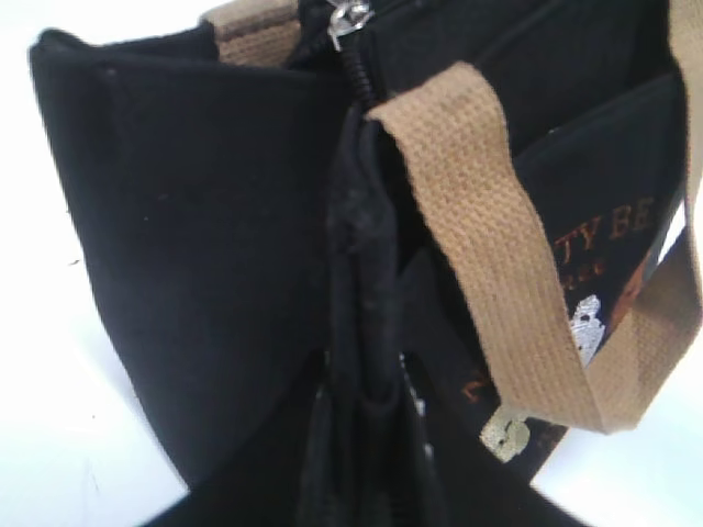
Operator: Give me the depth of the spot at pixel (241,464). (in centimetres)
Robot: approximately 7.5cm
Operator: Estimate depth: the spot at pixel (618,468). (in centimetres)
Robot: approximately 25.4cm
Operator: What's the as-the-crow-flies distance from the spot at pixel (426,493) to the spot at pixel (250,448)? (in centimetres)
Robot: approximately 2.7cm
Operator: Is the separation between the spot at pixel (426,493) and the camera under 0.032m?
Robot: no
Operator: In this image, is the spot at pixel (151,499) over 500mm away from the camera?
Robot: no
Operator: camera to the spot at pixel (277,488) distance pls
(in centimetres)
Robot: approximately 6.9cm
